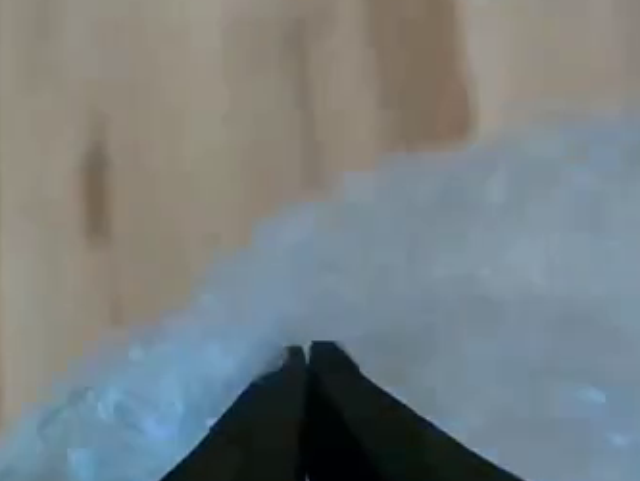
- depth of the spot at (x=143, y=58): 22.3 cm.
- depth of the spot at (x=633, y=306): 20.7 cm.
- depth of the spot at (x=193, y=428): 19.9 cm.
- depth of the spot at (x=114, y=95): 22.0 cm.
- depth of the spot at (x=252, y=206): 21.5 cm.
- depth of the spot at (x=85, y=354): 20.4 cm.
